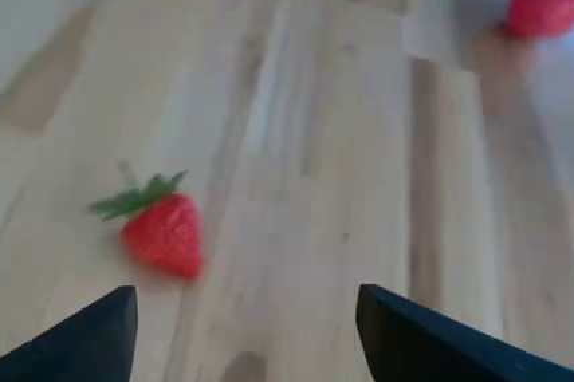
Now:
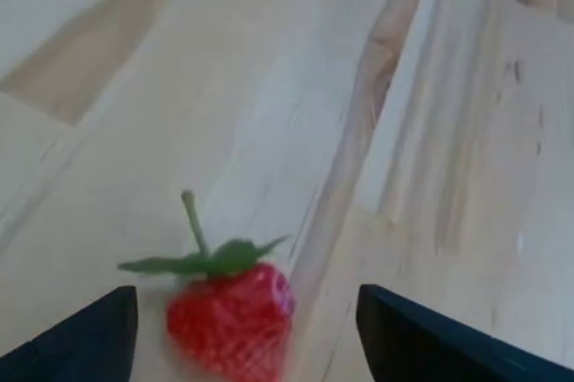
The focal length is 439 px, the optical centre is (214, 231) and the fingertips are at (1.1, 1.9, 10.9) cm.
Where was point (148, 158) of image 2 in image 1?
[93, 147]
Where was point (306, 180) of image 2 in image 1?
[207, 143]
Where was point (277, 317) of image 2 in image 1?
[189, 222]
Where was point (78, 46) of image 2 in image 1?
[34, 80]
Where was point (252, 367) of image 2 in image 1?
[178, 257]
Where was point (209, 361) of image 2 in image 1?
[151, 259]
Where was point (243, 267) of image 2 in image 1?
[164, 196]
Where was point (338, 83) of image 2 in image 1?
[222, 78]
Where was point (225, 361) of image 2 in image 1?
[161, 255]
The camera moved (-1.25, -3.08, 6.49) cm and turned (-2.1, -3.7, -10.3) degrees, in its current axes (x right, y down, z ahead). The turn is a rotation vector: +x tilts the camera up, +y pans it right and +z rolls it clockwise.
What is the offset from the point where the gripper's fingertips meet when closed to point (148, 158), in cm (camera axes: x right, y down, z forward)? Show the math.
In image 1: (93, 147)
Lens distortion: small
Without the rotation = (93, 147) rotated by (2.1, 3.7, 10.3) degrees = (140, 114)
Shift in y = 114 - 158 = -44 px
Pixels from centre = 114 - 231 = -117 px
Depth = (focal length * move down - pixels from centre * move ahead) / shift = (439 * (-3.08) - (-117) * 6.49) / (-44) = (-1352.12 - (-759.33)) / (-44) = -592.79 / (-44) = 13.5 cm
Right of the camera = (x - centre x) * depth / focal length = (148 - 214) * 13.5 / 439 = -2.0 cm
Down from the camera = (y - centre y) * depth / focal length = (158 - 231) * 13.5 / 439 = -2.2 cm
Offset = (right, down, depth) - fingertips = (-2.0, -2.2, 13.5) - (1.1, 1.9, 10.9) = (-3.1, -4.1, 2.6) cm
Between the fingers? no
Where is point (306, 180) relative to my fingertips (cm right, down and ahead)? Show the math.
In image 1: (207, 143)
Lens distortion: small
Without the rotation = (207, 143) rotated by (2.1, 3.7, 10.3) degrees = (253, 129)
Shift in x = 253 - 306 = -53 px
Pixels from centre = 253 - 214 = 39 px
Depth = (focal length * move right - pixels from centre * move ahead) / shift = (439 * (-1.25) - 39 * 6.49) / (-53) = (-548.75 - 253.11) / (-53) = -801.86 / (-53) = 15.1 cm
Right of the camera = (x - centre x) * depth / focal length = (306 - 214) * 15.1 / 439 = 3.2 cm
Down from the camera = (y - centre y) * depth / focal length = (180 - 231) * 15.1 / 439 = -1.8 cm
Offset = (right, down, depth) - fingertips = (3.2, -1.8, 15.1) - (1.1, 1.9, 10.9) = (2.1, -3.7, 4.2) cm
Between the fingers? no
